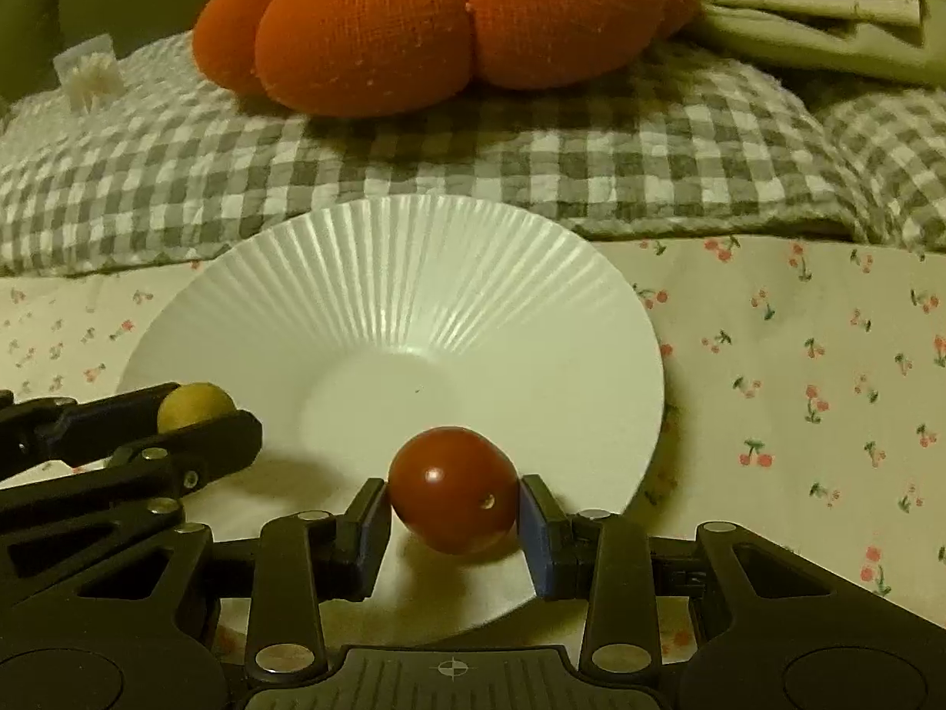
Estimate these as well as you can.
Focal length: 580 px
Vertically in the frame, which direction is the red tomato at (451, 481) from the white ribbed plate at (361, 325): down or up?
down
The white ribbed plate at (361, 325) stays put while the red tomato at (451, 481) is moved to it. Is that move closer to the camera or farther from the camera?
farther
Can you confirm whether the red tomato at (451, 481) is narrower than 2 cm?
no
